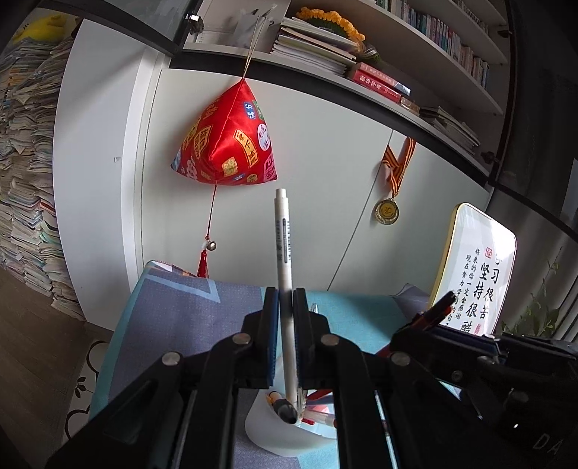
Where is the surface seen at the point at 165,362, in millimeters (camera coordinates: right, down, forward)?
(-42, 43, 60)

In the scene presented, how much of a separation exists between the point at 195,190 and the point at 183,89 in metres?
0.218

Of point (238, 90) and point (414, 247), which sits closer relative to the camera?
point (238, 90)

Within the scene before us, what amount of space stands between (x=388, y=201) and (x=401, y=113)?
224 mm

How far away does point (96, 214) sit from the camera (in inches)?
14.40

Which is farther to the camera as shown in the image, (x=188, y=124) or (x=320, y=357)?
(x=188, y=124)

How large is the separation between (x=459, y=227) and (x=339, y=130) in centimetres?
30.5

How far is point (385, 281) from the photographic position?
2.183 feet

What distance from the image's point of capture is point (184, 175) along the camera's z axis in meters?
0.392

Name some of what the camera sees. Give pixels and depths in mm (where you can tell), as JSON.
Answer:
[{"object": "white pen", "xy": [283, 235], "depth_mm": 122}, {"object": "medal", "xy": [387, 210], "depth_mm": 529}, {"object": "clear plastic cup", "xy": [283, 433]}, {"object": "red hanging ornament", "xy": [226, 143], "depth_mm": 276}]

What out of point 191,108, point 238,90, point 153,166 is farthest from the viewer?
point 153,166

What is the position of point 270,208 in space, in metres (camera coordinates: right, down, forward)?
(-0.040, -0.057, 0.496)

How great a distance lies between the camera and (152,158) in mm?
399

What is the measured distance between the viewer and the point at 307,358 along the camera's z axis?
0.234ft

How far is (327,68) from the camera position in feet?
1.379

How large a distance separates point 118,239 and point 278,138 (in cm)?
41.1

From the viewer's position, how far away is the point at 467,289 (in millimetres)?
267

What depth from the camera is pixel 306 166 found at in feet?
1.525
